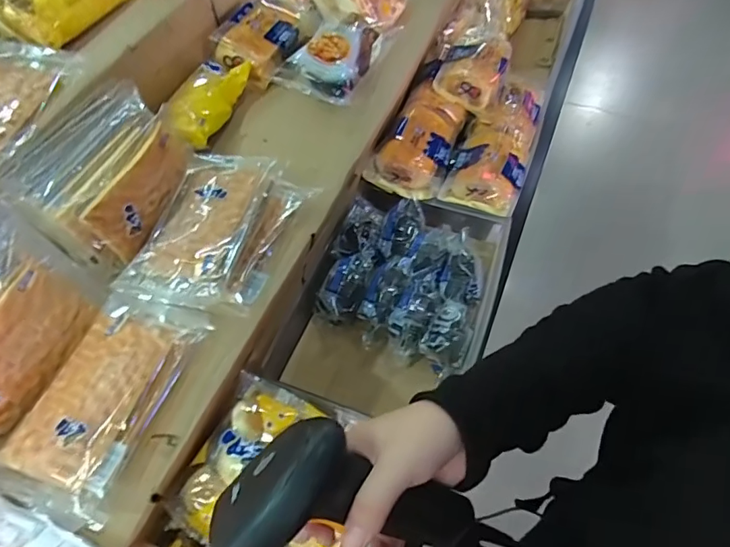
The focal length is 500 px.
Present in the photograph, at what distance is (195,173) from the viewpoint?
1.638ft

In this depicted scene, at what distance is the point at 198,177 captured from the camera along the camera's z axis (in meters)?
0.500

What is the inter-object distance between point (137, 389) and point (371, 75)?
457 millimetres

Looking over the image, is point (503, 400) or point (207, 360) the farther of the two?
point (207, 360)

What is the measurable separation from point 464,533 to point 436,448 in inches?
2.65

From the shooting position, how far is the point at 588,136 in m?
2.041

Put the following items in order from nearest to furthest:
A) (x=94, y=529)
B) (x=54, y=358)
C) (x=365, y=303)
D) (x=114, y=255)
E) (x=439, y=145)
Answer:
(x=94, y=529) → (x=54, y=358) → (x=114, y=255) → (x=365, y=303) → (x=439, y=145)

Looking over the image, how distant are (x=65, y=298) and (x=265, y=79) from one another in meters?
0.341

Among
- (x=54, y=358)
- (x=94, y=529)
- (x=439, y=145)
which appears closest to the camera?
(x=94, y=529)

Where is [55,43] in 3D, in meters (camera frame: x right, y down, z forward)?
(-0.304, -0.226, 0.491)

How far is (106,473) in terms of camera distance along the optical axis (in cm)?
35.0

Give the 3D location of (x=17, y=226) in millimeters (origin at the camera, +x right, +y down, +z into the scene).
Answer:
(-274, -37, 395)

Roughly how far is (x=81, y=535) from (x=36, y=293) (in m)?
0.180

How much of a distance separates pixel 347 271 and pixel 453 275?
127 mm

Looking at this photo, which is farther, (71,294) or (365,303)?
(365,303)

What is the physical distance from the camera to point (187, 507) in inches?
15.65

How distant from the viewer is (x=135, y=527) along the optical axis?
1.133 ft

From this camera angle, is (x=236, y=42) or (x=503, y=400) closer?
(x=503, y=400)

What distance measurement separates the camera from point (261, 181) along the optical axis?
488mm

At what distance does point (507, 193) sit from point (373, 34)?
256 millimetres

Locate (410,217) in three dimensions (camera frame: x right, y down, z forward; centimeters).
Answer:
(5.9, -7.1, 63.9)

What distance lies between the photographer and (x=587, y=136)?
2045 millimetres

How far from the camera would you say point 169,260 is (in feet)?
1.421
